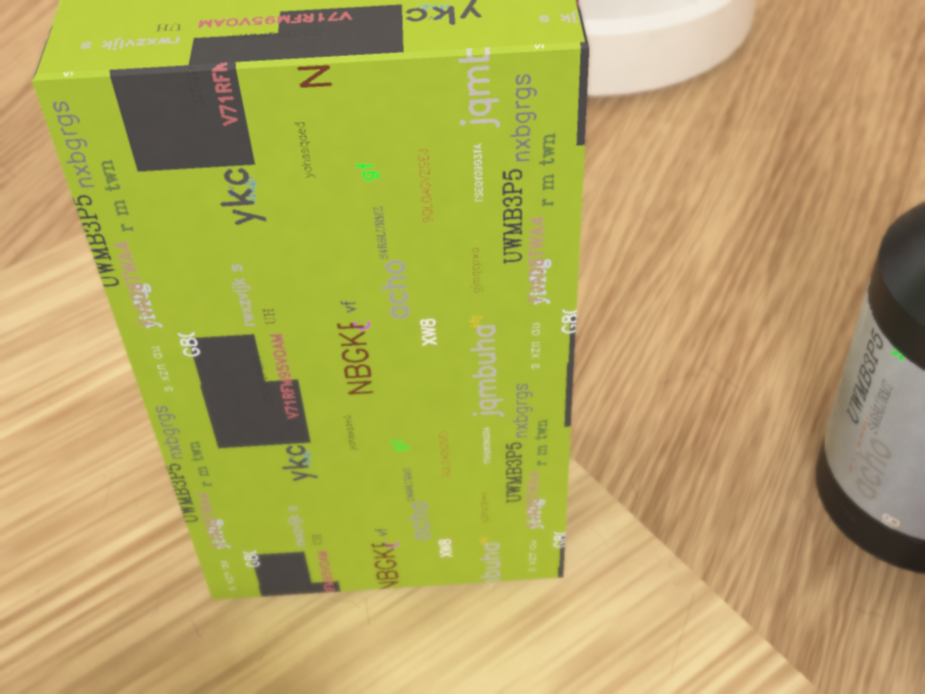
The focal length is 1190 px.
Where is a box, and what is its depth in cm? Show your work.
Pixel: (339, 272)
Edge pixels: (108, 299), (576, 299)
Size in the image = 576 - 108 = 468 px
Real size: about 9.5 cm
Depth = focal length * real size / size in the image = 1190 * 9.5 / 468 = 24.2 cm
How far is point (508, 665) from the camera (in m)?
0.303
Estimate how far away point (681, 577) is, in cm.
31.9
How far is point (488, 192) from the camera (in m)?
0.223
